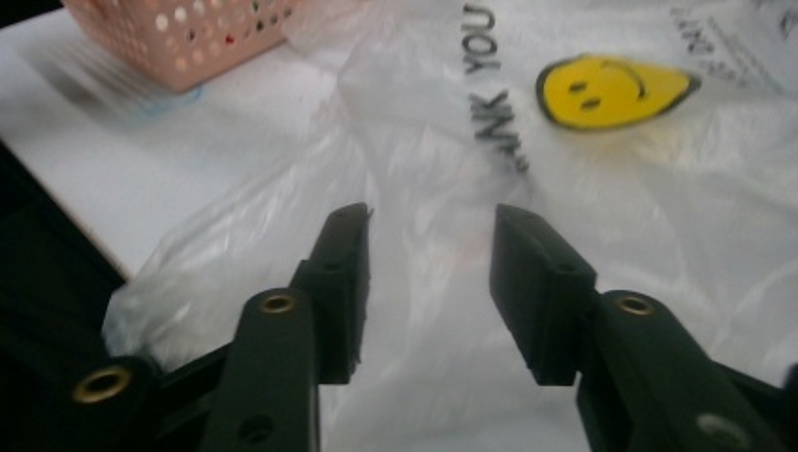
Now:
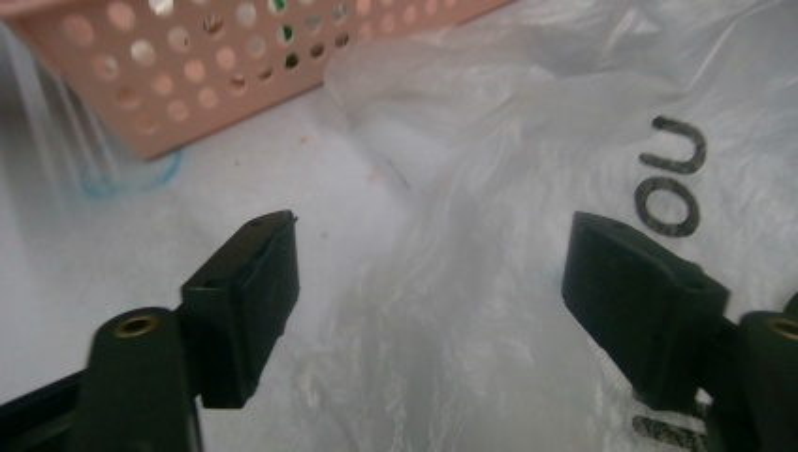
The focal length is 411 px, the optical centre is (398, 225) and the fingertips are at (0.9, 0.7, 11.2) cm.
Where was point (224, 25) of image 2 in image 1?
[221, 1]
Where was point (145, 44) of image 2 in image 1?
[182, 10]
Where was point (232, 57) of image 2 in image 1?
[226, 22]
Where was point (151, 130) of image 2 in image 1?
[184, 69]
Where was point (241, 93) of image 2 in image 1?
[232, 47]
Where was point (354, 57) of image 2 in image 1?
[296, 22]
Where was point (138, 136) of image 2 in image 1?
[177, 73]
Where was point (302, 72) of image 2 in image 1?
[266, 34]
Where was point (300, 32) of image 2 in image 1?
[262, 6]
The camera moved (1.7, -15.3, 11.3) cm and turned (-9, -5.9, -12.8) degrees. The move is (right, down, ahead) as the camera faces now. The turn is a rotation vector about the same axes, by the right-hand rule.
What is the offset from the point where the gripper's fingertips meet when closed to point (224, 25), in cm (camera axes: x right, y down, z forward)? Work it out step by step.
In image 1: (221, 1)
Lens distortion: small
Without the rotation = (221, 1) rotated by (9, 5.9, 12.8) degrees = (317, -114)
Parallax in y = -114 − 25 = -139 px
Pixels from centre = -114 − 225 = -339 px
Depth = (focal length × move down − pixels from centre × move ahead) ÷ parallax = (411 × (-15.3) − (-339) × 11.3) ÷ (-139) = (-6288.3 − (-3830.7)) ÷ (-139) = -2457.6 ÷ (-139) = 17.7 cm
Right of the camera = (x − centre x) × depth ÷ focal length = (224 − 398) × 17.7 ÷ 411 = -7.5 cm
Down from the camera = (y − centre y) × depth ÷ focal length = (25 − 225) × 17.7 ÷ 411 = -8.6 cm
Offset = (right, down, depth) − fingertips = (-7.5, -8.6, 17.7) − (0.9, 0.7, 11.2) = (-8.4, -9.3, 6.5) cm
Would closing now pinch that exact spot? no
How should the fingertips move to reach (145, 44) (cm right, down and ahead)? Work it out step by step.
In image 1: (182, 10)
Lens distortion: small
Without the rotation = (182, 10) rotated by (9, 5.9, 12.8) degrees = (276, -111)
Parallax in y = -111 − 44 = -155 px
Pixels from centre = -111 − 225 = -336 px
Depth = (focal length × move down − pixels from centre × move ahead) ÷ parallax = (411 × (-15.3) − (-336) × 11.3) ÷ (-155) = (-6288.3 − (-3796.8)) ÷ (-155) = -2491.5 ÷ (-155) = 16.1 cm
Right of the camera = (x − centre x) × depth ÷ focal length = (145 − 398) × 16.1 ÷ 411 = -9.9 cm
Down from the camera = (y − centre y) × depth ÷ focal length = (44 − 225) × 16.1 ÷ 411 = -7.1 cm
Offset = (right, down, depth) − fingertips = (-9.9, -7.1, 16.1) − (0.9, 0.7, 11.2) = (-10.8, -7.8, 4.9) cm
Would closing now pinch that exact spot? no
